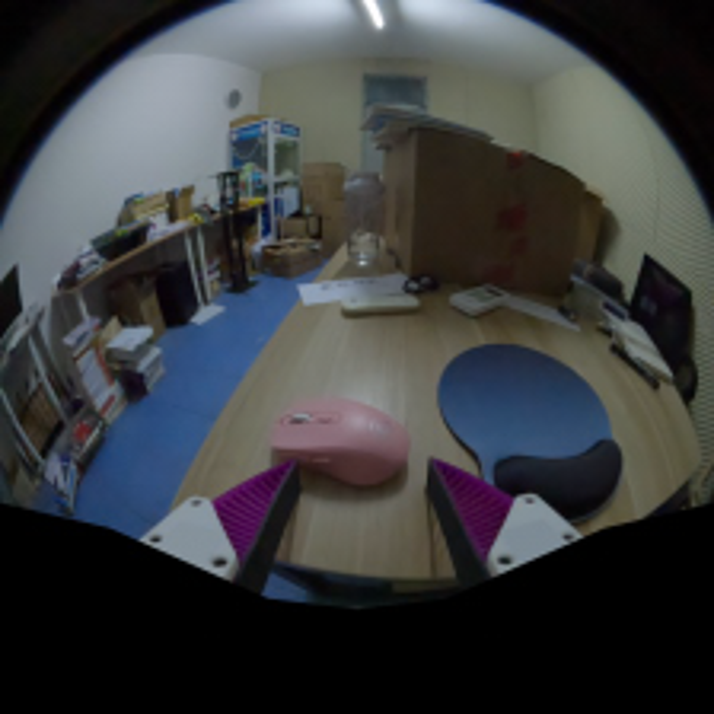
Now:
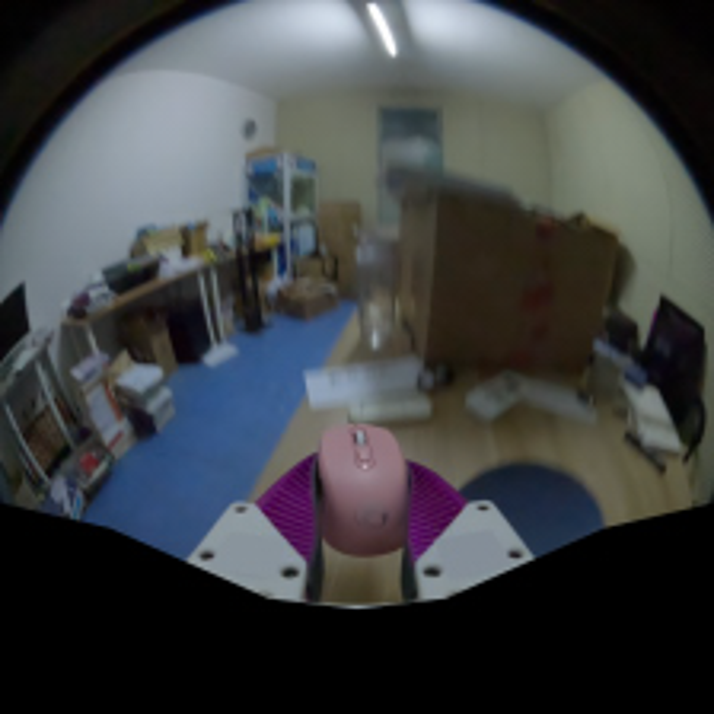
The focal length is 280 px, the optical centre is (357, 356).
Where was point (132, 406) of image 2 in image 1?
[122, 369]
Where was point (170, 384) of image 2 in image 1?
[160, 344]
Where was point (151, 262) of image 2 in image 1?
[138, 227]
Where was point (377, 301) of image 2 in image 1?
[364, 223]
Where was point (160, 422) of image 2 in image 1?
[151, 381]
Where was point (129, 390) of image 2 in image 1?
[119, 352]
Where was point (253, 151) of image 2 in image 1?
[237, 119]
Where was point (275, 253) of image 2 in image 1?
[260, 215]
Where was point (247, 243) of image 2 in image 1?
[231, 205]
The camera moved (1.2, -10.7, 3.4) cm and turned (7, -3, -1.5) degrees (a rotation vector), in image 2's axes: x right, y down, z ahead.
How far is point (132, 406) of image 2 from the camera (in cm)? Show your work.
Match in image 1: (122, 369)
Lens distortion: too large to triangulate
Depth by eye: about 117.2 cm
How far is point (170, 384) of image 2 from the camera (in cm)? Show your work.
Match in image 1: (160, 344)
Lens distortion: too large to triangulate
Depth by eye: about 166.5 cm
